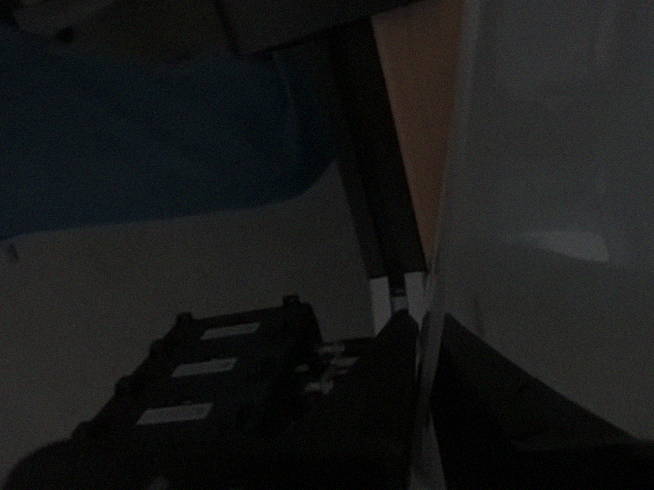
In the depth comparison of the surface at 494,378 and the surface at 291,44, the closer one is the surface at 494,378.
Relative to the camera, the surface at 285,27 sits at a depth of 144 mm.
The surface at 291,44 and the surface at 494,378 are 119 mm apart.
